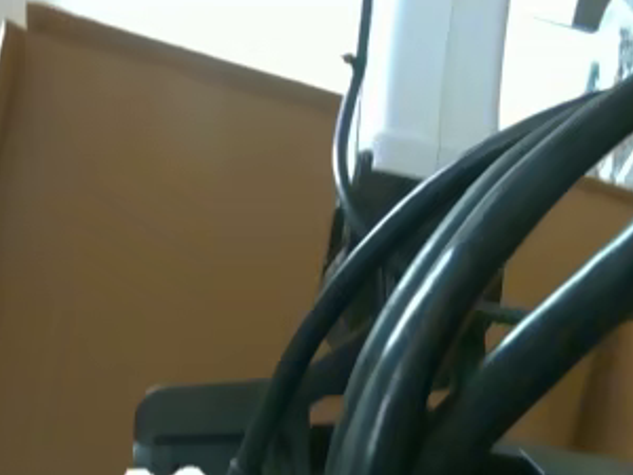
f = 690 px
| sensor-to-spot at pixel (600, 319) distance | 73 millimeters |
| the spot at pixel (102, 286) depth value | 826 millimeters |
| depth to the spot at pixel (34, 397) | 825 millimeters |
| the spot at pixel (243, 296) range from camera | 842 millimeters |
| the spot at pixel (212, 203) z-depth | 834 millimeters |
